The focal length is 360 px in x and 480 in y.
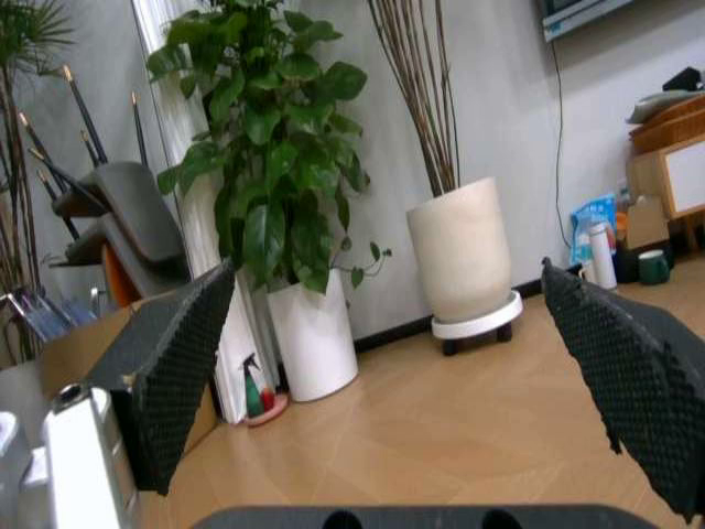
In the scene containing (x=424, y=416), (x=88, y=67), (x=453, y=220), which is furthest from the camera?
(x=88, y=67)

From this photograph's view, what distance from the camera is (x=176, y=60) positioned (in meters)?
1.705

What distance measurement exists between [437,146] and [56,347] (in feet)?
5.890

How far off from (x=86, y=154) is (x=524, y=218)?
2.894 meters

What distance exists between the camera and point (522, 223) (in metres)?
1.876

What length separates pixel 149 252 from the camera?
1.876 m

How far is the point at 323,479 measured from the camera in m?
1.034

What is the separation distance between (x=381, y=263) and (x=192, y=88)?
119.1 cm

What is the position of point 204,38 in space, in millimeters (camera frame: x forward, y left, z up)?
(1556, 633, 756)

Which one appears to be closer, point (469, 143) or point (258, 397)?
point (258, 397)

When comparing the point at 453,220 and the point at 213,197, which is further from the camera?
the point at 213,197

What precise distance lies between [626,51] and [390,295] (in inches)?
58.44

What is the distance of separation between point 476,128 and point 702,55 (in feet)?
3.309

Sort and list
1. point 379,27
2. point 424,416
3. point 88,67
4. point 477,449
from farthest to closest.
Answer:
point 88,67 > point 379,27 > point 424,416 > point 477,449

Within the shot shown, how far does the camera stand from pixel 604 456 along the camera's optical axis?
728 millimetres

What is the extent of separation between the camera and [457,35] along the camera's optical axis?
188.4 cm

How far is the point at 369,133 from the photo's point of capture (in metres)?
2.040

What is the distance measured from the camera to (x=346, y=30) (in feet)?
6.642

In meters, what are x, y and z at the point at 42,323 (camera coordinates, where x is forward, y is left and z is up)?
(1.717, 1.489, -0.204)

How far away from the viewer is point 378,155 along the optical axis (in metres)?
2.038

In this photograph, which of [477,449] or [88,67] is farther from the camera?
[88,67]

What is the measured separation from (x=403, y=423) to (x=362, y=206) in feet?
3.697

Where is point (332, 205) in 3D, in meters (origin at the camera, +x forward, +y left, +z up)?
(2.030, 0.093, 0.264)
